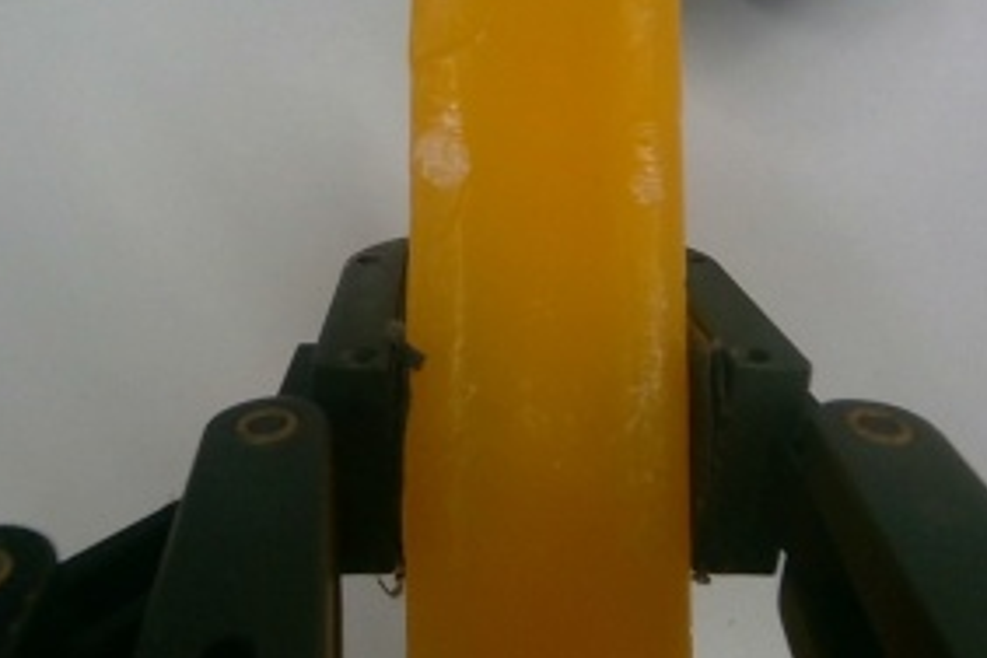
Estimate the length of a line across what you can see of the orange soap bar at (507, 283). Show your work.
Physical size ≈ 3.0 cm
Opposite edges: (407, 283), (684, 283)
Size in pixels = 684 - 407 = 277 px
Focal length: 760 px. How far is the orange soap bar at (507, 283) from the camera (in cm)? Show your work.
Depth = focal length · physical size / size in pixels = 760 · 3.0 / 277 = 8.2 cm
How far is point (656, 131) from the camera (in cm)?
8.2
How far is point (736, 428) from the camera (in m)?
0.075
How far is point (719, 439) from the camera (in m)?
0.075
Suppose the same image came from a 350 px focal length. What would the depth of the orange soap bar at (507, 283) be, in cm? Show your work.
Depth = focal length · physical size / size in pixels = 350 · 3.0 / 277 = 3.8 cm
